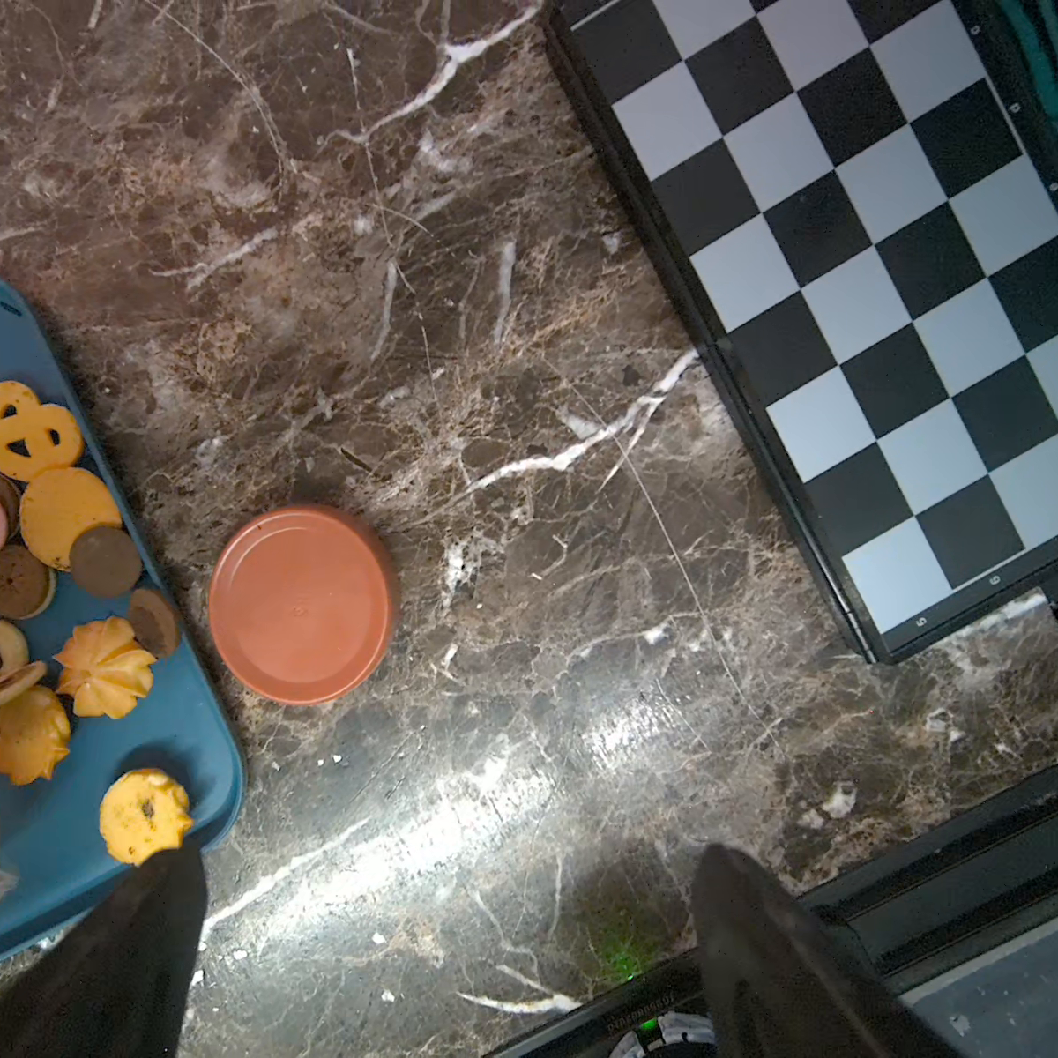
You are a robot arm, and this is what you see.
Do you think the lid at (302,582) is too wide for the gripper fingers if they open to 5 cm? yes
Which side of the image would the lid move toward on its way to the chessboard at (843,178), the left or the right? right
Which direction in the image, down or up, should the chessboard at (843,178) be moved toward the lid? down
